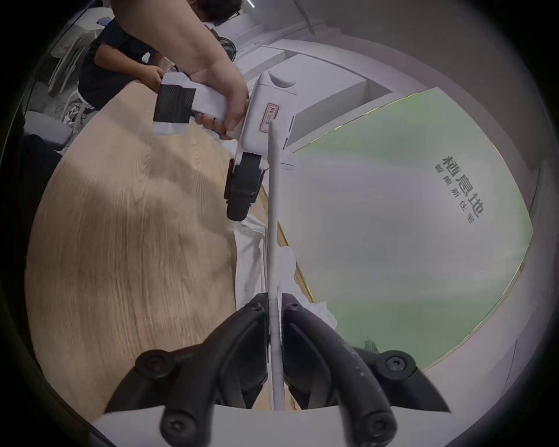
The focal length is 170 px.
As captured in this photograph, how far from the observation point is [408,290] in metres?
0.441

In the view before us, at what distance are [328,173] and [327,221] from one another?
8.39 inches

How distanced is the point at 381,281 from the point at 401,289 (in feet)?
0.275

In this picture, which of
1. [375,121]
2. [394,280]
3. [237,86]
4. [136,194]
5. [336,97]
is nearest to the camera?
[237,86]

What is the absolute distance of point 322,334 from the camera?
0.061 meters

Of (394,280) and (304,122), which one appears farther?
(304,122)

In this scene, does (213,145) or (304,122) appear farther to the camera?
(304,122)

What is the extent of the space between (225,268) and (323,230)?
0.438 metres

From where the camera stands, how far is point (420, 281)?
1.408 feet

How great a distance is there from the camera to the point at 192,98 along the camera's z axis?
14.9 centimetres

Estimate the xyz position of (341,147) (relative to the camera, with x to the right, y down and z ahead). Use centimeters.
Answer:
(28.0, -34.9, 67.2)

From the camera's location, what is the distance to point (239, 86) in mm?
153

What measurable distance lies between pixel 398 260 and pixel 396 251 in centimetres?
3.5

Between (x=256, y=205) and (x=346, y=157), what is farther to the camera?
(x=346, y=157)

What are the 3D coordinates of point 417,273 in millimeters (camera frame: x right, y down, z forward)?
(496, 180, 441)

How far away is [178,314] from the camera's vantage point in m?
0.156

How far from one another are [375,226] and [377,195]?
0.124 meters

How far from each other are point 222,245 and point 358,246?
0.472m

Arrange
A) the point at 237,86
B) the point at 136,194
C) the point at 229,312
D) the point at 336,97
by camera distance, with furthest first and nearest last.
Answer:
the point at 336,97 → the point at 229,312 → the point at 136,194 → the point at 237,86

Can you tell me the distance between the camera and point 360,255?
54.9 centimetres

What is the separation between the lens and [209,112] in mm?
167

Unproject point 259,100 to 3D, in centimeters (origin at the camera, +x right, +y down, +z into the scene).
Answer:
(-2.4, -14.4, 15.7)

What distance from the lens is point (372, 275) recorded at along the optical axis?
513 millimetres
